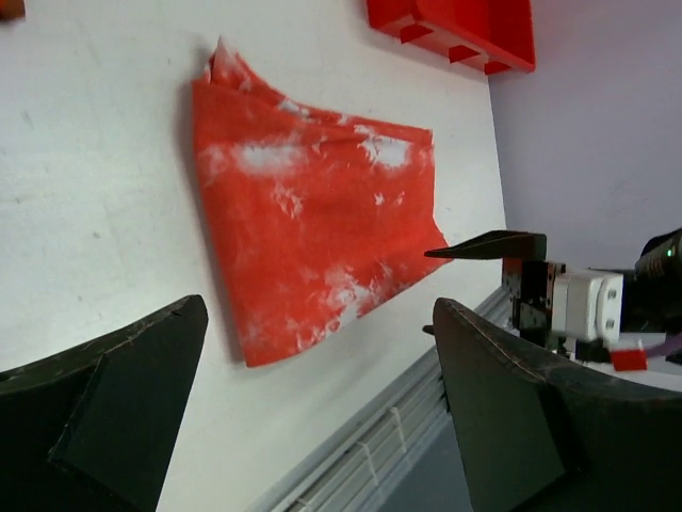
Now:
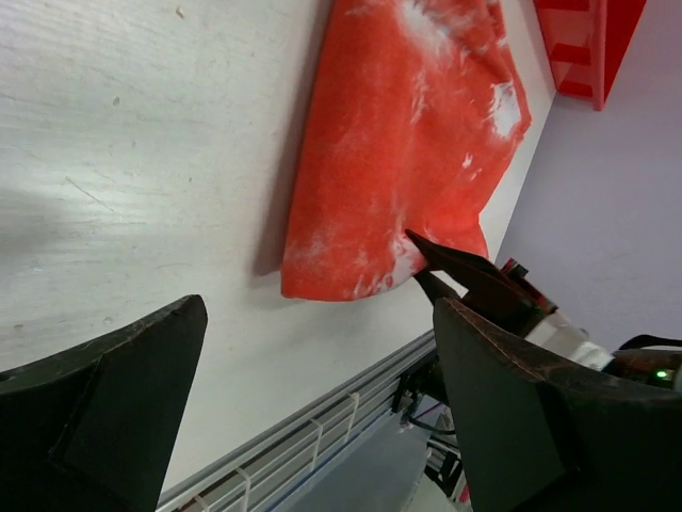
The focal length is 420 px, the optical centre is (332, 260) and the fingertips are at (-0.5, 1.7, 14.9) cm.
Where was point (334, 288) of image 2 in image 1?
[280, 350]
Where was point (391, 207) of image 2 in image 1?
[304, 278]
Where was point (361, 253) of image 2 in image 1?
[289, 320]
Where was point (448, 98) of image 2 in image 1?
[321, 179]
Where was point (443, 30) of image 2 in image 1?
[286, 146]
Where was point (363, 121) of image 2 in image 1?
[245, 242]
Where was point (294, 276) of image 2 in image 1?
[249, 353]
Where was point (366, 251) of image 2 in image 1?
[292, 318]
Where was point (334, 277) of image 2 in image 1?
[274, 344]
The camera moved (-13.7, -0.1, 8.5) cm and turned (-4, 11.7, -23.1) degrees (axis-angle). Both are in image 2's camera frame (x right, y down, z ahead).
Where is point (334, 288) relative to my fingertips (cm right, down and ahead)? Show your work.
Match in image 1: (280, 350)
Lens distortion: small
Without the rotation = (280, 350) rotated by (4, -11.7, 23.1) degrees = (165, 278)
Shift in x = 165 - 334 = -169 px
Pixels from centre = 165 - 332 = -167 px
Depth = (focal length · move right - pixels from centre · move ahead) / shift = (420 · (-13.7) - (-167) · 8.5) / (-169) = (-5754 - (-1419.5)) / (-169) = -4334.5 / (-169) = 25.6 cm
Right of the camera = (x - centre x) · depth / focal length = (334 - 332) · 25.6 / 420 = 0.1 cm
Down from the camera = (y - centre y) · depth / focal length = (288 - 260) · 25.6 / 420 = 1.7 cm
From the fingertips = (right, down, depth) - fingertips = (0.1, 1.7, 25.6) - (-0.5, 1.7, 14.9) = (0.6, 0.0, 10.7) cm
Between the fingers? no
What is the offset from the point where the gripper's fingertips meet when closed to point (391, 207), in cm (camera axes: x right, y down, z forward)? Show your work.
Match in image 1: (304, 278)
Lens distortion: small
Without the rotation = (304, 278) rotated by (4, -11.7, 23.1) degrees = (219, 219)
Shift in x = 219 - 391 = -172 px
Pixels from centre = 219 - 332 = -113 px
Depth = (focal length · move right - pixels from centre · move ahead) / shift = (420 · (-13.7) - (-113) · 8.5) / (-172) = (-5754 - (-960.5)) / (-172) = -4793.5 / (-172) = 27.9 cm
Right of the camera = (x - centre x) · depth / focal length = (391 - 332) · 27.9 / 420 = 3.9 cm
Down from the camera = (y - centre y) · depth / focal length = (207 - 260) · 27.9 / 420 = -3.5 cm
From the fingertips = (right, down, depth) - fingertips = (3.9, -3.5, 27.9) - (-0.5, 1.7, 14.9) = (4.4, -5.2, 13.0) cm
Between the fingers? no
